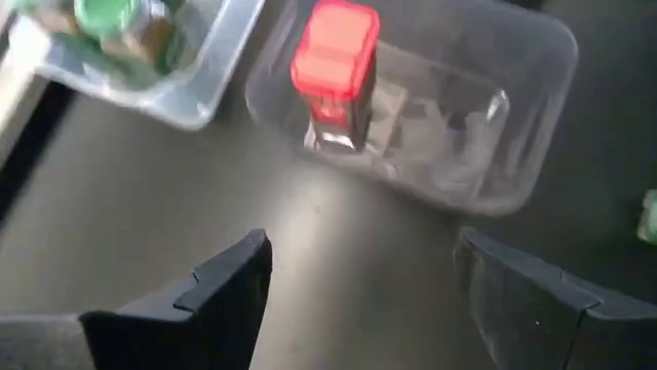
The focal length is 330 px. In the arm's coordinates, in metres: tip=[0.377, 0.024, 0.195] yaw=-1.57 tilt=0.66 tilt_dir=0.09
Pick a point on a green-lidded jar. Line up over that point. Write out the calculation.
Green-lidded jar: at (133, 27)
Spot straight below the gripper: (359, 274)
Error right in the image ≈ -0.143 m
Error up in the image ≈ 0.150 m
Image right, in the arm's axes = (cos(yaw), sin(yaw)) = (cos(-1.57), sin(-1.57)) = (0.001, -1.000)
Image up, in the arm's axes = (-sin(yaw), cos(yaw)) = (1.000, 0.001)
Move = error right × image right + error up × image up = -0.143 × (0.001, -1.000) + 0.150 × (1.000, 0.001) = (0.150, 0.143) m
Goal = tip + move = (0.377, 0.024) + (0.150, 0.143) = (0.527, 0.167) m
Distance to move = √(0.150² + 0.143²) = 0.207 m
Lined up to begin with (within 0.02 m)? 0.207 ≥ 0.02, so no
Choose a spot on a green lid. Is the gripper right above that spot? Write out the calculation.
Green lid: at (104, 15)
Spot straight below the gripper: (359, 274)
Error right in the image ≈ -0.157 m
Error up in the image ≈ 0.152 m
Image right, in the arm's axes = (cos(yaw), sin(yaw)) = (cos(-1.57), sin(-1.57)) = (0.001, -1.000)
Image up, in the arm's axes = (-sin(yaw), cos(yaw)) = (1.000, 0.001)
Move = error right × image right + error up × image up = -0.157 × (0.001, -1.000) + 0.152 × (1.000, 0.001) = (0.152, 0.157) m
Goal = tip + move = (0.377, 0.024) + (0.152, 0.157) = (0.529, 0.181) m
Distance to move = √(0.152² + 0.157²) = 0.219 m
Lined up (within 0.02 m)? 0.219 ≥ 0.02, so no
